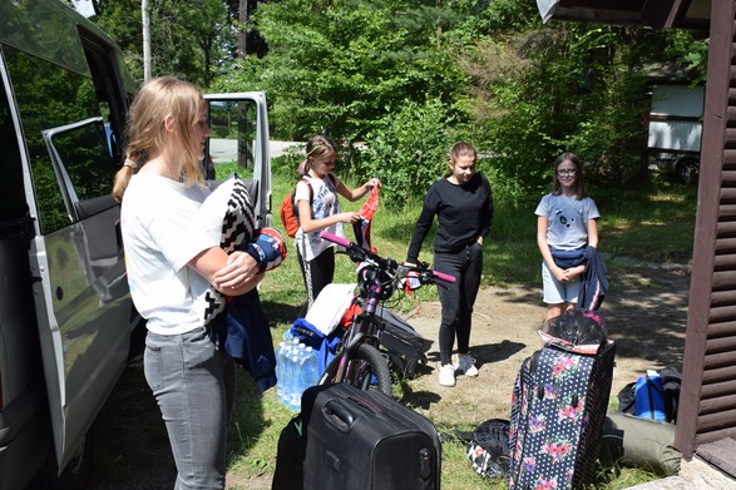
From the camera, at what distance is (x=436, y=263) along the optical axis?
217 inches

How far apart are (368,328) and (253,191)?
220cm

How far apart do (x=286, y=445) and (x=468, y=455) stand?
141 centimetres

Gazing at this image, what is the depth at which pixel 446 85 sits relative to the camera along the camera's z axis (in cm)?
1761

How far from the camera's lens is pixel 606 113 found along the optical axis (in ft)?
44.9

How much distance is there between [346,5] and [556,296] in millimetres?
14098

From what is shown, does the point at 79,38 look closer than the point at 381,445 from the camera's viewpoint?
No

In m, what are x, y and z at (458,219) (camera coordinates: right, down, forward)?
(0.66, -0.18, 5.39)

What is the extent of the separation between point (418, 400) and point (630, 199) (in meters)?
11.7

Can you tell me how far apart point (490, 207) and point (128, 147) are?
11.4ft

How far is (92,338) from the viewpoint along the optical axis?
3.65 m

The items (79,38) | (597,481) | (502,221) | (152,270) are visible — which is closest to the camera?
(152,270)

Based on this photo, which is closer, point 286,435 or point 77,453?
point 286,435

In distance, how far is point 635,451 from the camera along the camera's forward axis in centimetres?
364

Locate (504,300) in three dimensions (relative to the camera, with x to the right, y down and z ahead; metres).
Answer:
(1.52, 0.61, 8.10)

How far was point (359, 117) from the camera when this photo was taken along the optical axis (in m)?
17.2

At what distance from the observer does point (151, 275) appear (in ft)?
8.22

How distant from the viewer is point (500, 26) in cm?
1593

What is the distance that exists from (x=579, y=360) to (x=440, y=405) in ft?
6.33

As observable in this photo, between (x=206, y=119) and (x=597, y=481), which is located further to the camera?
(x=597, y=481)

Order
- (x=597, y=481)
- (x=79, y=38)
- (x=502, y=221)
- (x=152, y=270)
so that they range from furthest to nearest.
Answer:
(x=502, y=221), (x=79, y=38), (x=597, y=481), (x=152, y=270)

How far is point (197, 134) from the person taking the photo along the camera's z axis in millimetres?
2598

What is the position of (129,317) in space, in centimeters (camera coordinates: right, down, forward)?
(-144, 44, 457)
